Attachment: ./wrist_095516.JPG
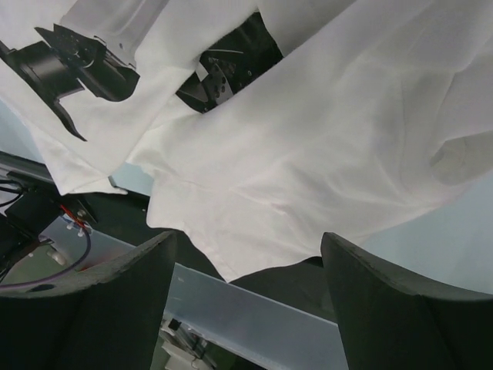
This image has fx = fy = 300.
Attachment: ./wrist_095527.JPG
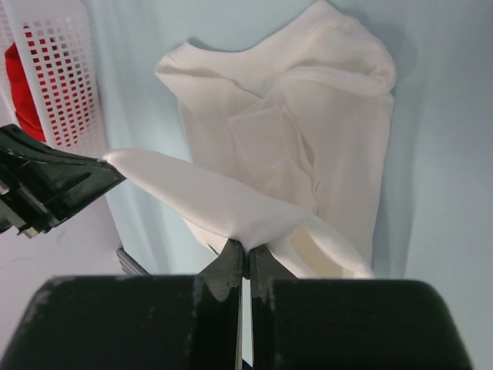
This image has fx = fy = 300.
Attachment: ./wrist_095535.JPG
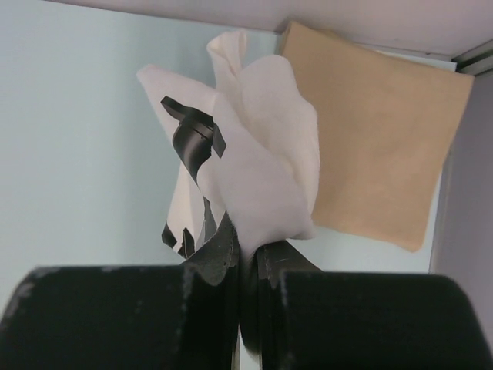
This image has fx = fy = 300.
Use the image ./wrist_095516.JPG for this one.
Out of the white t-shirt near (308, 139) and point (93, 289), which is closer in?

point (93, 289)

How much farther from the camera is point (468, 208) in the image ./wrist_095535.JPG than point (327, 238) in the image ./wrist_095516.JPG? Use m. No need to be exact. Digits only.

0.22

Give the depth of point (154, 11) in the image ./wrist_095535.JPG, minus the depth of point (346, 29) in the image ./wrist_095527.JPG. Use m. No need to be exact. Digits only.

0.16

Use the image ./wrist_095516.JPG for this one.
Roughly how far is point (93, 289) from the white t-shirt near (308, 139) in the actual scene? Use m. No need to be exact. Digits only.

0.16

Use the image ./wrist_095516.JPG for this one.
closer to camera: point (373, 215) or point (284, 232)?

point (373, 215)

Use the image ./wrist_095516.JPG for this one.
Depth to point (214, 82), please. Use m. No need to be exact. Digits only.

0.19

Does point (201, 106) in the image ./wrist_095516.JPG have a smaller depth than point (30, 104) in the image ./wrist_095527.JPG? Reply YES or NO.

YES

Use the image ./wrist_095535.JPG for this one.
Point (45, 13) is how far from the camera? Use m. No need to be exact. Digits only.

0.36

